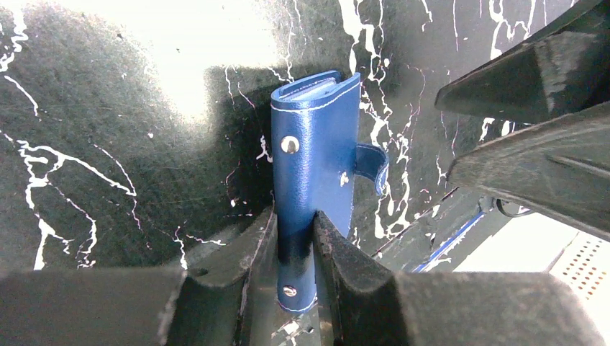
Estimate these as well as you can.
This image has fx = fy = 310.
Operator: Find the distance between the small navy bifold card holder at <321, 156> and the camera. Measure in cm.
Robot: 12.3
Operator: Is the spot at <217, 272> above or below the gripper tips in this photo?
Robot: Below
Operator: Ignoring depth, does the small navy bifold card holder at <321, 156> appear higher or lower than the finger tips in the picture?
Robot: Higher
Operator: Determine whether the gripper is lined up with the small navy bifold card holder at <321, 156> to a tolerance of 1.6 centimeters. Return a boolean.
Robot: False
